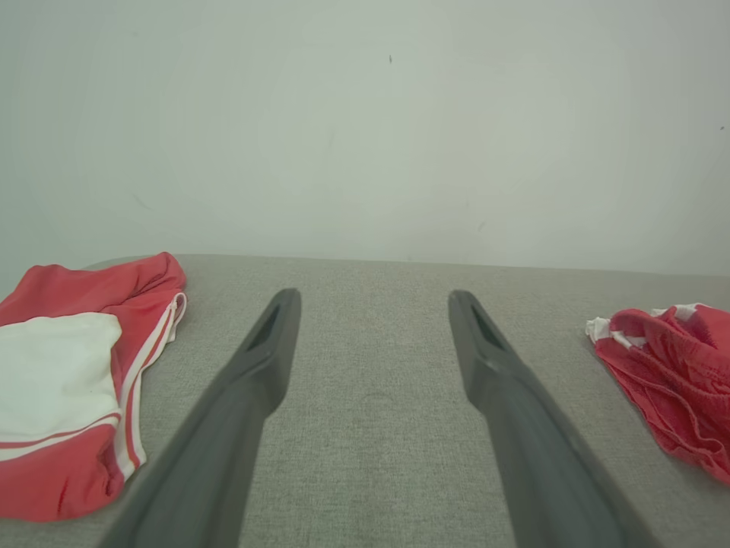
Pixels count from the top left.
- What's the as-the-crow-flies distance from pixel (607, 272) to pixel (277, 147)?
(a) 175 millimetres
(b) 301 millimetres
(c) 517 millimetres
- (c) 517 millimetres
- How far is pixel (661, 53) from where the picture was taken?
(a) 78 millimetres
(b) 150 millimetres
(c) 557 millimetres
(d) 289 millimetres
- (c) 557 millimetres
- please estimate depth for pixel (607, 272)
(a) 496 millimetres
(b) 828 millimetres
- (a) 496 millimetres
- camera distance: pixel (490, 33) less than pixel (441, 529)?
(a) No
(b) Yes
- (a) No
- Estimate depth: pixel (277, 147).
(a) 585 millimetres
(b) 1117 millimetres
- (a) 585 millimetres
